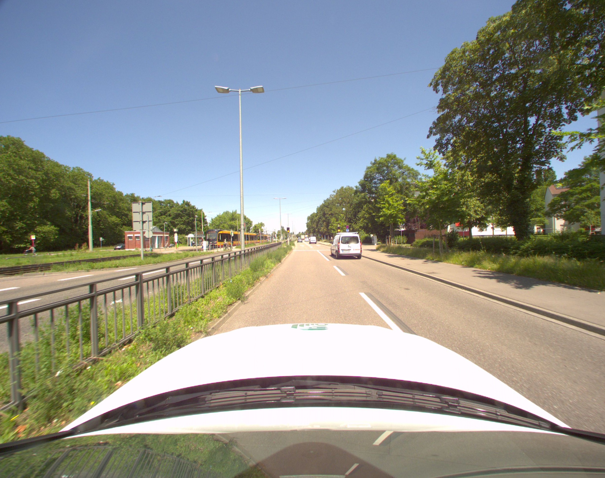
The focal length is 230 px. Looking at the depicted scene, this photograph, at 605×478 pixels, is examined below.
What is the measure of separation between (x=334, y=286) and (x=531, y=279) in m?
5.83

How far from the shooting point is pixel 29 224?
140 feet

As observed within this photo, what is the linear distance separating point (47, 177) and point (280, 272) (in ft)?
212

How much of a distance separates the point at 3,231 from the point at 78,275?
159 feet

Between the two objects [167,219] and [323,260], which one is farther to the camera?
[167,219]

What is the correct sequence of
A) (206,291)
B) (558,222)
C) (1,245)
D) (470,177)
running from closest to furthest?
(206,291), (470,177), (1,245), (558,222)

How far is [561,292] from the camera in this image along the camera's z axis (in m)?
5.27

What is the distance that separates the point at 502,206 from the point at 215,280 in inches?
593

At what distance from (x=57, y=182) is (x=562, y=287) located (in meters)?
74.8

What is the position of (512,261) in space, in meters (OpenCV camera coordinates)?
(7.48, 0.87, 8.24)

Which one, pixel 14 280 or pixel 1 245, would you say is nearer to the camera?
pixel 14 280

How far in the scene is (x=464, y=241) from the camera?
1688 centimetres

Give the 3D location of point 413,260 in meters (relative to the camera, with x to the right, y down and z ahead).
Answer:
(6.07, 1.25, 12.82)

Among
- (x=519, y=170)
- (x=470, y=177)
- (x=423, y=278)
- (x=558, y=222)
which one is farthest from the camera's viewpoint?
(x=558, y=222)

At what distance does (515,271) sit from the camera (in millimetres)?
7511

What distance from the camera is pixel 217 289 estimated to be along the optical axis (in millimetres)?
5962

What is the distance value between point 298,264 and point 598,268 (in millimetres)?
10794

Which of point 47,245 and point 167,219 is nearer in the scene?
point 47,245

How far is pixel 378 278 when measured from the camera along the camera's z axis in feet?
27.2

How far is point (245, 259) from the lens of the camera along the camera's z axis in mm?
9777

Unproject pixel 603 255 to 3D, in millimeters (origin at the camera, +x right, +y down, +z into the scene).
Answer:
(11436, 684, 8732)

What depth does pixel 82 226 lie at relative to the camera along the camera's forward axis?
66848mm

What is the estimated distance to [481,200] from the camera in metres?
21.5
